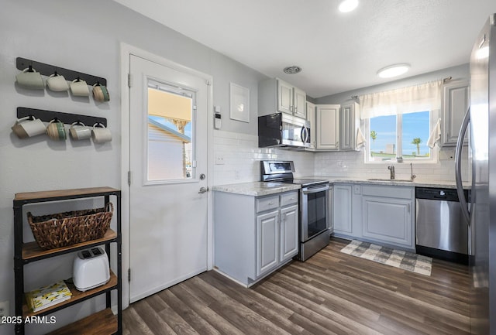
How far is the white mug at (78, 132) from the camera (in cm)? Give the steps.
Edges: (69, 131), (91, 131)
Actual span ≈ 15.7 cm
Apparent span = 91 - 69 = 22 px
Focal length ≈ 220 px
Distance from the camera = focal length × actual span / apparent span = 220 × 15.7 / 22 = 157.0 cm
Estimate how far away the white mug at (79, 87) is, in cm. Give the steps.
Edges: (69, 87), (88, 87)
Actual span ≈ 13.2 cm
Apparent span = 88 - 69 = 19 px
Distance from the camera = focal length × actual span / apparent span = 220 × 13.2 / 19 = 152.8 cm
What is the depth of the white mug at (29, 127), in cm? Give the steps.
Edges: (12, 131), (44, 123)
Actual span ≈ 20.1 cm
Apparent span = √((44 - 12)² + (131 - 123)²) = 33 px
Distance from the camera = focal length × actual span / apparent span = 220 × 20.1 / 33 = 134.0 cm
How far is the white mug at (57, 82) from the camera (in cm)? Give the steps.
Edges: (46, 84), (68, 84)
Actual span ≈ 14.4 cm
Apparent span = 68 - 46 = 22 px
Distance from the camera = focal length × actual span / apparent span = 220 × 14.4 / 22 = 144.0 cm
